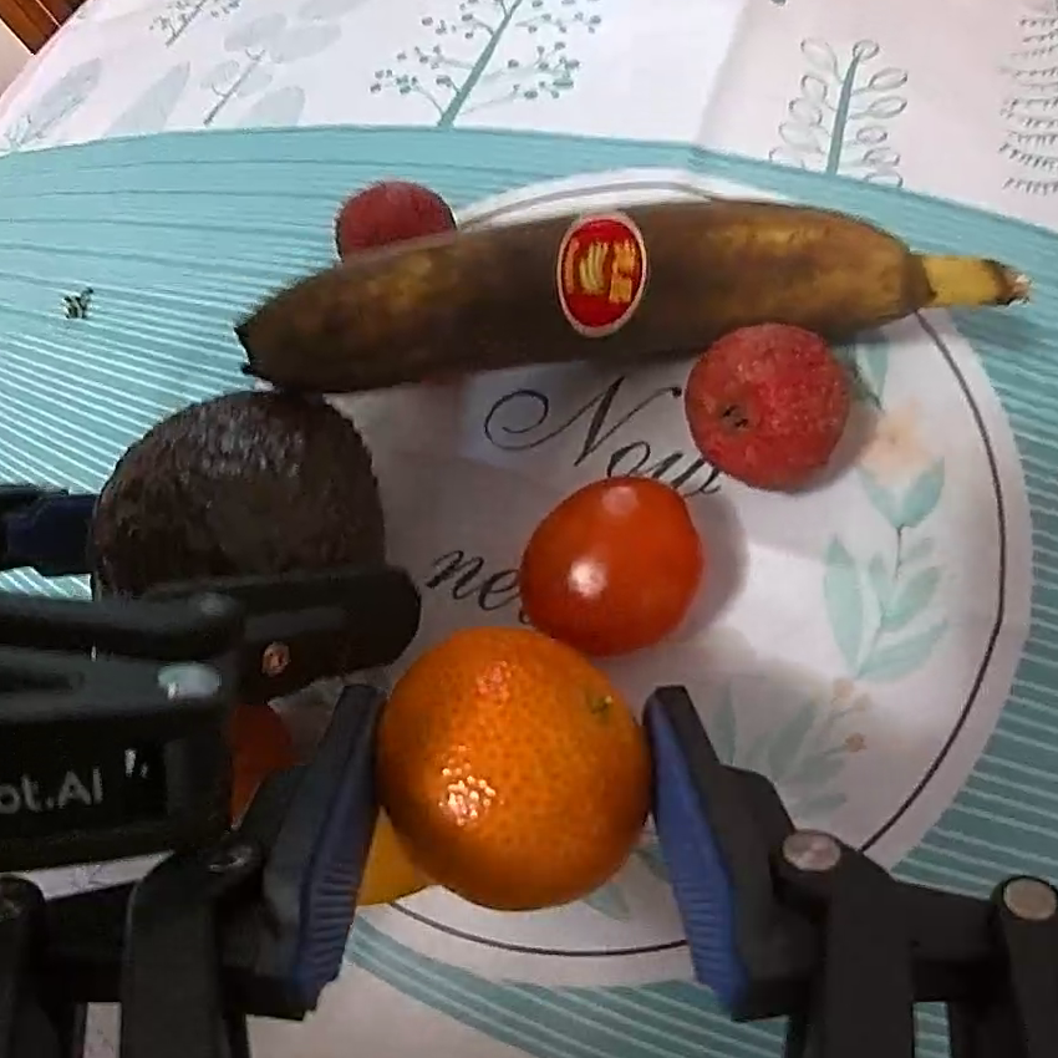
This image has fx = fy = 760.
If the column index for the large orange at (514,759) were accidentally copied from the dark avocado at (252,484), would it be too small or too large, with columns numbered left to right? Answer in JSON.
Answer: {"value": "too small"}
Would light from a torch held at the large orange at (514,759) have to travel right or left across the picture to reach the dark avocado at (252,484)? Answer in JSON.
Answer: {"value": "left"}
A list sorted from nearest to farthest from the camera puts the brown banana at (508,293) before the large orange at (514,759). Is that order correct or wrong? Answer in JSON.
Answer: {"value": "wrong"}
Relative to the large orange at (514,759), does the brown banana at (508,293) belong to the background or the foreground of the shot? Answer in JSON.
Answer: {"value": "the background"}
